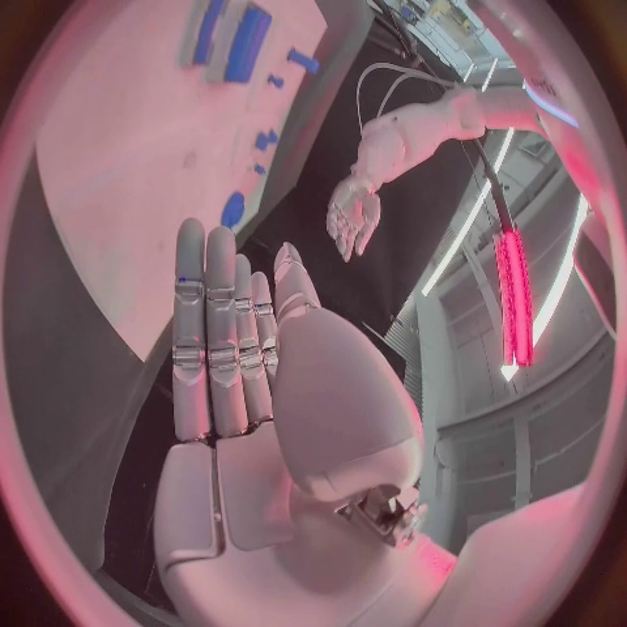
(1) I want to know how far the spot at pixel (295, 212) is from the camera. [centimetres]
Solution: ~88.8 centimeters.
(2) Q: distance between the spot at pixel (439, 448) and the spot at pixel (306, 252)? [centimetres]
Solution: ~187.2 centimeters.
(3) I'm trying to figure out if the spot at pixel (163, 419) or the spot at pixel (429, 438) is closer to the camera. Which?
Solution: The spot at pixel (163, 419).
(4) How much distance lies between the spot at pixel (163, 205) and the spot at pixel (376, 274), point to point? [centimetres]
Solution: ~112.2 centimeters.
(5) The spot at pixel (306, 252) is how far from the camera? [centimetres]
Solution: ~102.4 centimeters.
